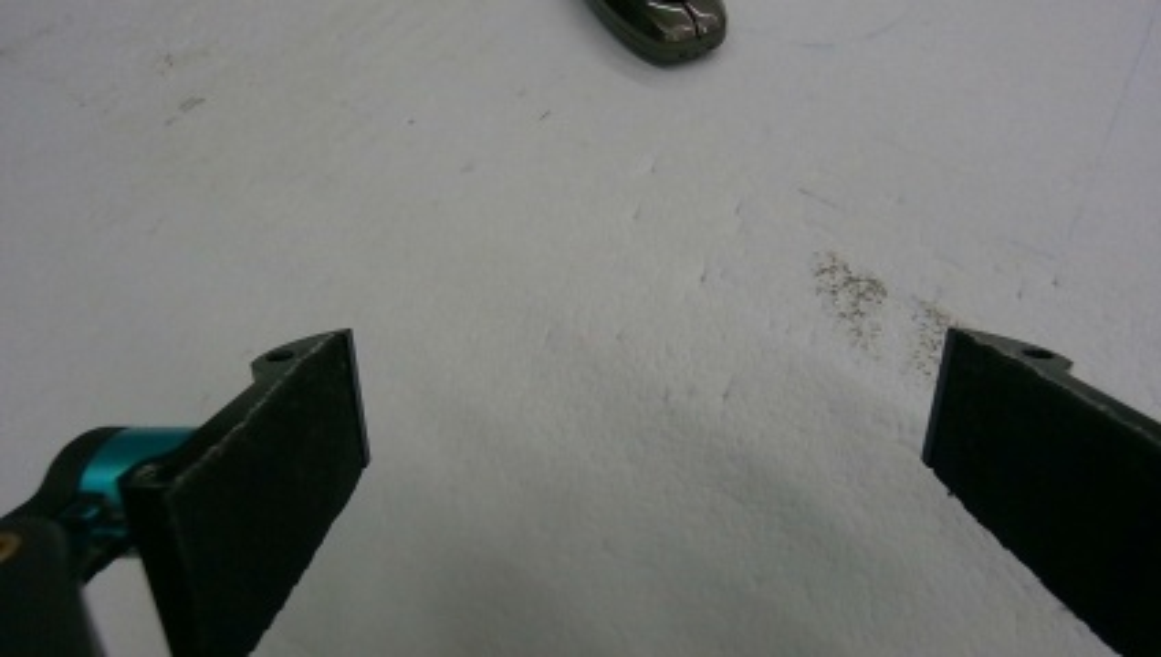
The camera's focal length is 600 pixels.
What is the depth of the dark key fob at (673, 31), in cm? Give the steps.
Real size ≈ 3.7 cm
Edges: (614, 31), (724, 31)
Size in pixels = 724 - 614 = 110 px
Depth = focal length * real size / size in pixels = 600 * 3.7 / 110 = 20.2 cm
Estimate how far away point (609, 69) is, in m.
0.203
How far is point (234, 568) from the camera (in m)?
0.062
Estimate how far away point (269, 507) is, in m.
0.068
